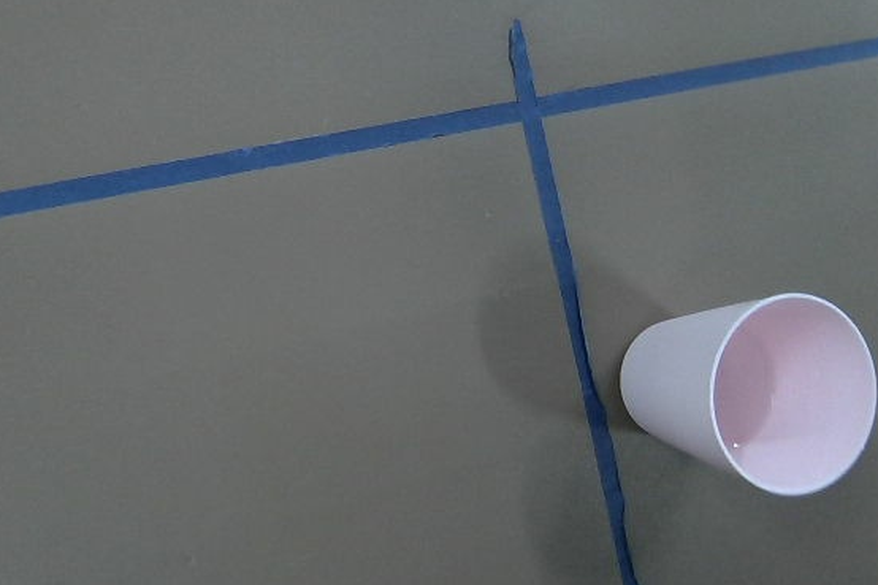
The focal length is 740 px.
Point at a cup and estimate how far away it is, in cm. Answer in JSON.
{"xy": [759, 386], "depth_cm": 34.6}
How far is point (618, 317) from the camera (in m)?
0.36
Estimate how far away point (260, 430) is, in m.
0.32
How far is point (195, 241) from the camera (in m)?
0.32
